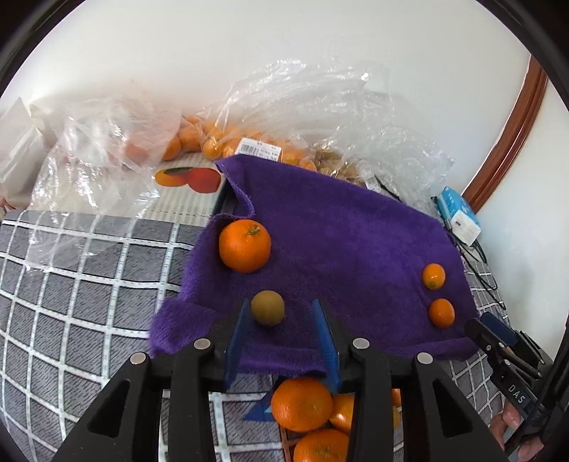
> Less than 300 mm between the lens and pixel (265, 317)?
Yes
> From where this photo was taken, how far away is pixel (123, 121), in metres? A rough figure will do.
0.17 m
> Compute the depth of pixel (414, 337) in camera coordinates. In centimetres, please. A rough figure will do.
18 cm
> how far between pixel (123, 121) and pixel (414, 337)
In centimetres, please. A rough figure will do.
40 cm
